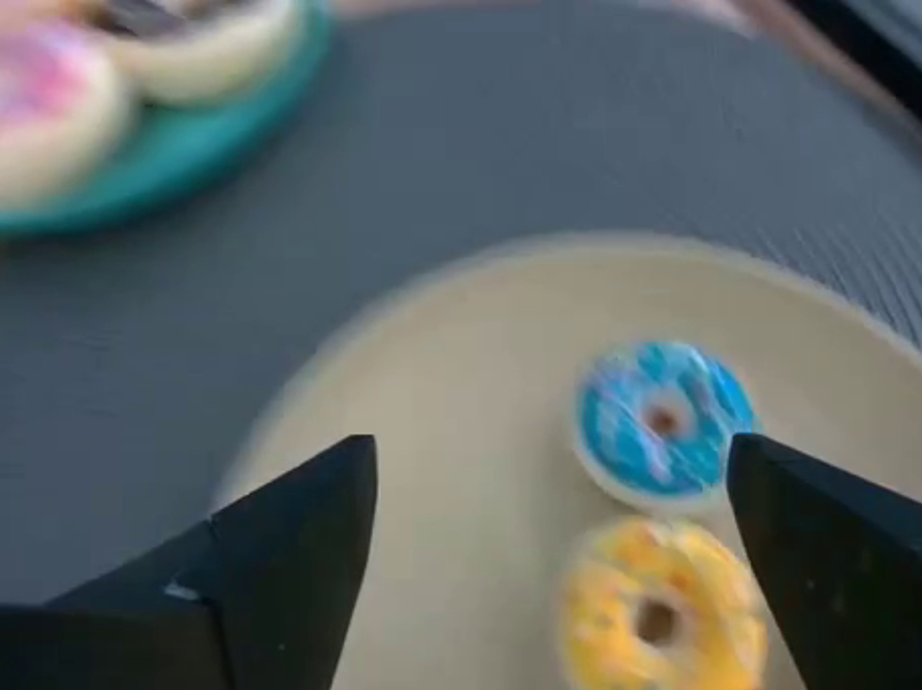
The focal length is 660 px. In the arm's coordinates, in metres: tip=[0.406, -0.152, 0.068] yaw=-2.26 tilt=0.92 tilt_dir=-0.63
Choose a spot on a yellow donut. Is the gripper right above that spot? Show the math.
Yellow donut: at (659, 616)
Where the gripper would land: (567, 563)
Offset right in the picture ≈ 0.022 m
Offset up in the picture ≈ -0.012 m
Picture right, in the arm's axes = (cos(yaw), sin(yaw)) = (cos(-2.26), sin(-2.26)) = (-0.636, -0.772)
Picture up, in the arm's axes = (-sin(yaw), cos(yaw)) = (0.772, -0.636)
Move = offset right * picture right + offset up * picture up = 0.022 * (-0.636, -0.772) + (-0.012) * (0.772, -0.636) = (-0.023, -0.009) m
Target = tip + move = (0.406, -0.152) + (-0.023, -0.009) = (0.383, -0.161) m
Length of the move = sqrt((-0.023)^2 + (-0.009)^2) = 0.025 m
Lined up (within 0.02 m)? 0.025 >= 0.02, so no
